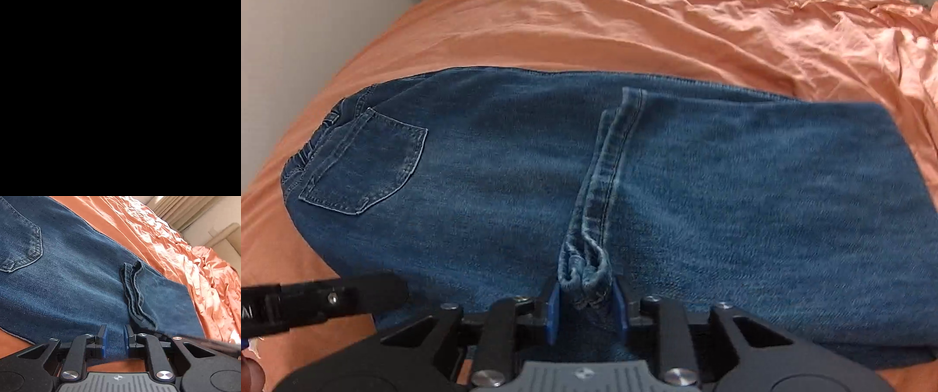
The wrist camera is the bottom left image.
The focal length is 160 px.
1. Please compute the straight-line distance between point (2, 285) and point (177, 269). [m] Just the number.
0.522
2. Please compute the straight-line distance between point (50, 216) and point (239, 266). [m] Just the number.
1.584
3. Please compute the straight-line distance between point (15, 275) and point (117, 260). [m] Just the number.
0.197
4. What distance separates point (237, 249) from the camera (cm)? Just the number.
125.8
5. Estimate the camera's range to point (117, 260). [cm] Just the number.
30.7
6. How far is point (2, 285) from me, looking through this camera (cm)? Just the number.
13.3
